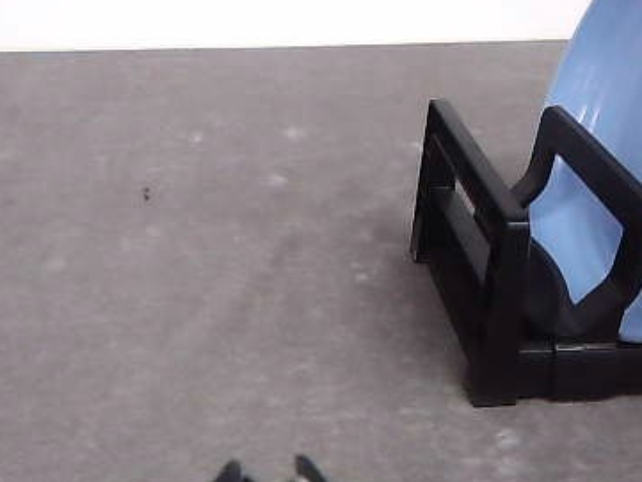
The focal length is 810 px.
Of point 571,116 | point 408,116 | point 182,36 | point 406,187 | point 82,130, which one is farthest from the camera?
point 182,36

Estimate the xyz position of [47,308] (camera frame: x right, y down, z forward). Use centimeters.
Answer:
(-12.5, 3.1, 36.2)

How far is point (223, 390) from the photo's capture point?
316mm

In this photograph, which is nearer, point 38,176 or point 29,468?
point 29,468

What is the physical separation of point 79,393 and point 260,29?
1.573 ft

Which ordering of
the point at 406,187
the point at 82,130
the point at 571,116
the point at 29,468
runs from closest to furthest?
the point at 29,468 → the point at 571,116 → the point at 406,187 → the point at 82,130

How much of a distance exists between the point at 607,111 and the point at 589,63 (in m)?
0.03

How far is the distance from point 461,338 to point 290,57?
1.372 feet

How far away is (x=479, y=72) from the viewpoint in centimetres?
67.7

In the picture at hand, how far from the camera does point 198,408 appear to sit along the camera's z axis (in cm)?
30.5

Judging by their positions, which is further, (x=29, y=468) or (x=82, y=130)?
(x=82, y=130)

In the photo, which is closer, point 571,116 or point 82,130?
point 571,116

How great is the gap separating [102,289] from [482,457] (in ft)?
0.63

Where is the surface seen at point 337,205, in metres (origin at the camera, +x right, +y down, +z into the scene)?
(0.009, -0.020, 0.462)

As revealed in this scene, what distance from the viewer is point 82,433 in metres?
0.29

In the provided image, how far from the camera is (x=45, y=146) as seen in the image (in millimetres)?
527

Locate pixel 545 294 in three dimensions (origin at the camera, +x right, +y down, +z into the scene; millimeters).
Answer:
(92, 22, 339)

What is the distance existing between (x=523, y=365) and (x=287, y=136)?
285 millimetres

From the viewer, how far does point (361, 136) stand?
1.819 feet

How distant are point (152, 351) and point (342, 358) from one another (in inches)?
3.17

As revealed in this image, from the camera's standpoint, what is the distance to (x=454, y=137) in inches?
13.58

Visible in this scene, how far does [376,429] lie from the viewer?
299 mm

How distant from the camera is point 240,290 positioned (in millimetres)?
380
